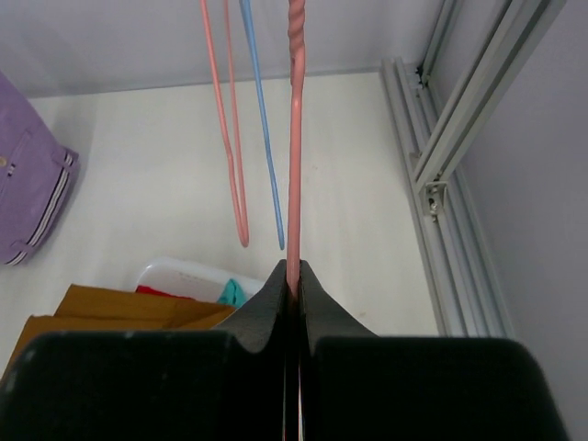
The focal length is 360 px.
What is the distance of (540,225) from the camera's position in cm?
46.5

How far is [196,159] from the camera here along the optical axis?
67.5 cm

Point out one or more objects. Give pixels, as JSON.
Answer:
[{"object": "bare pink hanger", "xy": [294, 139]}]

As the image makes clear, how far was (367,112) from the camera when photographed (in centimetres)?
71.4

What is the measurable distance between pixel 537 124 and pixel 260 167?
43.0cm

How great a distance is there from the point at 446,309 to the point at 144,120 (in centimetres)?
65.2

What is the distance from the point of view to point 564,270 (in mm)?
431

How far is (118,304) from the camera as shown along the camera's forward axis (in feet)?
1.440

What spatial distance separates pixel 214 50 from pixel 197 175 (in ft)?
0.847

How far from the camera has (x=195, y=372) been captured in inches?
1.27

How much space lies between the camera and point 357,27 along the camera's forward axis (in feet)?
2.266

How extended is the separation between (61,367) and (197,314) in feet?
1.427

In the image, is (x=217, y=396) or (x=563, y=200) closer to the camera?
(x=217, y=396)

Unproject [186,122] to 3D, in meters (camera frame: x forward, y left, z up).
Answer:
(0.714, 0.223, 0.199)

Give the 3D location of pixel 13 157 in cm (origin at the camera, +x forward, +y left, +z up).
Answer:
(51.7, 41.5, 9.5)

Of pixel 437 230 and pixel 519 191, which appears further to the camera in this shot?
pixel 437 230

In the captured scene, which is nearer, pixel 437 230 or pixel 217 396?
pixel 217 396

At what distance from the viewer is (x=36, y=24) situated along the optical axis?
63.1 cm
